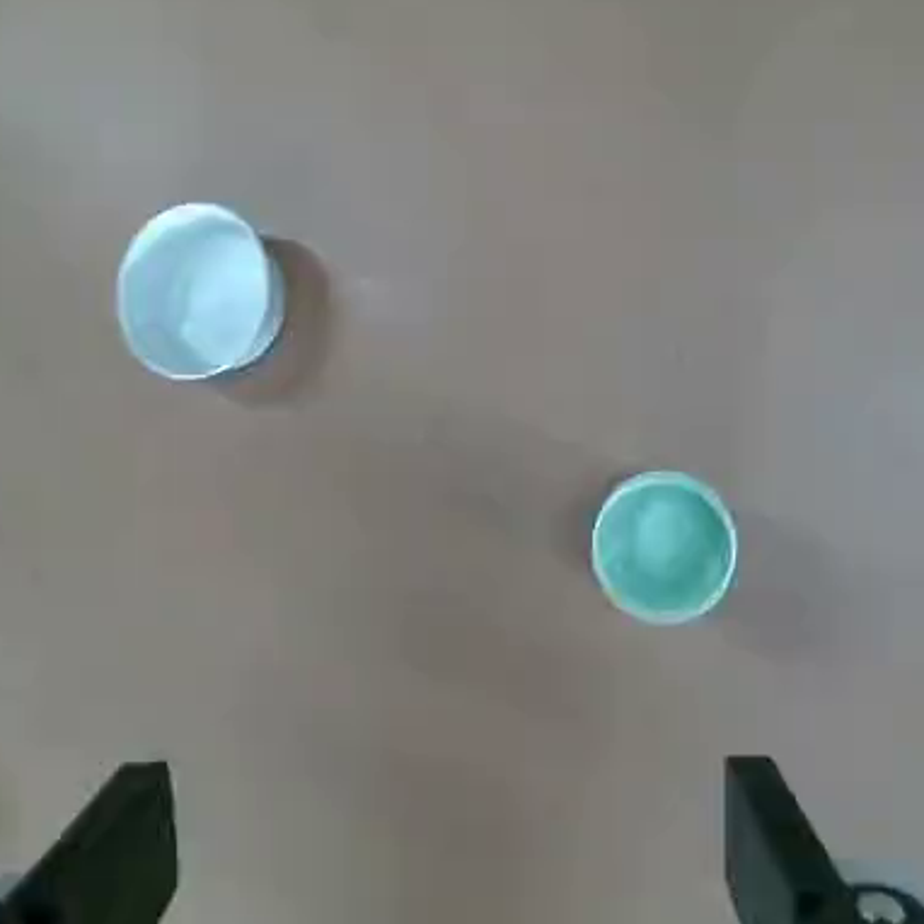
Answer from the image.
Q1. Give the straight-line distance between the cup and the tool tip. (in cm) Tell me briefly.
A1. Estimated at 41.5 cm.

